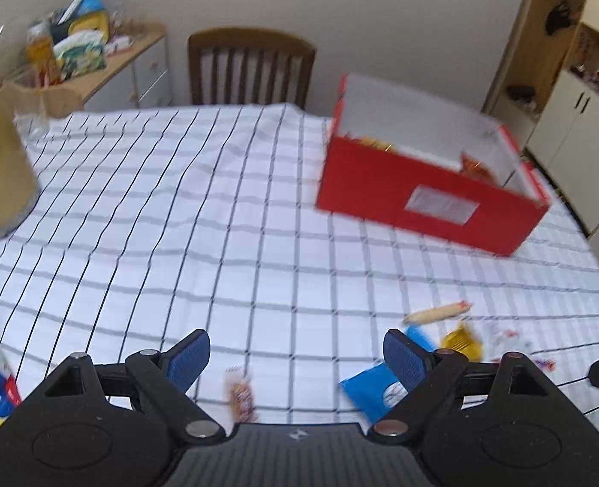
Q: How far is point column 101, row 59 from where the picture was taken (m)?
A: 0.602m
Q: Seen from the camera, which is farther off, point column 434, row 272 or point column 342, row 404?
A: point column 434, row 272
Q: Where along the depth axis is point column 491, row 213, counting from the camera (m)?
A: 0.330m
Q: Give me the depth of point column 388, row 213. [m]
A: 0.368m
